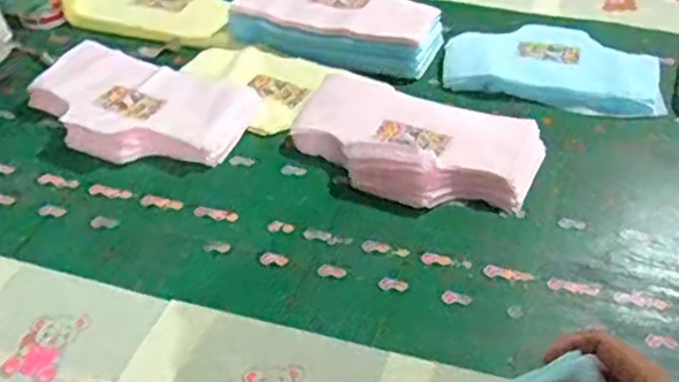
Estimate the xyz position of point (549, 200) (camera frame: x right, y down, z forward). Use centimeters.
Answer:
(27.6, 1.3, 88.0)

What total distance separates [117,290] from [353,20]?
1.713 feet

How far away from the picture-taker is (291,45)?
1.107 metres

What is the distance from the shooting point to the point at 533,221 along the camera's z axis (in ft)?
2.814

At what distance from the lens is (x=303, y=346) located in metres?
0.760

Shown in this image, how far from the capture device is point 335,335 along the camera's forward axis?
0.772m

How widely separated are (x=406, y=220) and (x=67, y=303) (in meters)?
0.402

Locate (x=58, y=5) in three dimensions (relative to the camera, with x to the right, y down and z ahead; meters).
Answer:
(-0.455, -0.306, 1.231)

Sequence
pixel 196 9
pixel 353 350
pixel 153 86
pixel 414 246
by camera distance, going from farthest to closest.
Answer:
1. pixel 196 9
2. pixel 153 86
3. pixel 414 246
4. pixel 353 350

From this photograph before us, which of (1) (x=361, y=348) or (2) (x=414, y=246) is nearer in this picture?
(1) (x=361, y=348)

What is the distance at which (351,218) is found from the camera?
2.907 ft

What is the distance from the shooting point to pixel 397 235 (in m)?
0.855

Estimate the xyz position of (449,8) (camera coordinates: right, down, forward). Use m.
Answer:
(0.188, -0.305, 1.157)

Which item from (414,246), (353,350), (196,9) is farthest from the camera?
(196,9)

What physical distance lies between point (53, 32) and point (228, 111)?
1.316 ft

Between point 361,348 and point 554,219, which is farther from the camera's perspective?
point 554,219

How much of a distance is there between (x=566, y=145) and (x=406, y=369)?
1.361 ft

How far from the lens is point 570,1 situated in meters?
1.182

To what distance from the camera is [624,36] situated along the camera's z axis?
3.599 feet

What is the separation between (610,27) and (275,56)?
21.74 inches

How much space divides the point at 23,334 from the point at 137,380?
0.498ft

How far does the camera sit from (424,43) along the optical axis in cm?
107.3

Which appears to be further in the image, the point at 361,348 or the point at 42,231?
the point at 42,231
